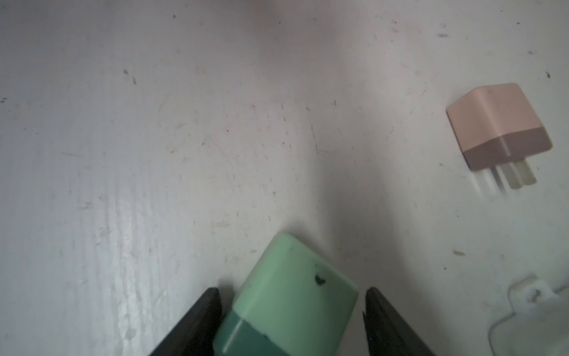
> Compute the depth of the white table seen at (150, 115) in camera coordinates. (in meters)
0.110m
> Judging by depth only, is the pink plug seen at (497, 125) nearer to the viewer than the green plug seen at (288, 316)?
No
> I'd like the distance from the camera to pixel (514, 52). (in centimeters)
17.7cm
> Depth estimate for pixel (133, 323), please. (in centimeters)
9.2cm
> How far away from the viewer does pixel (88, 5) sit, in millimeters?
117mm
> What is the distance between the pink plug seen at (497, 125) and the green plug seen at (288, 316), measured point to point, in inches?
5.8in
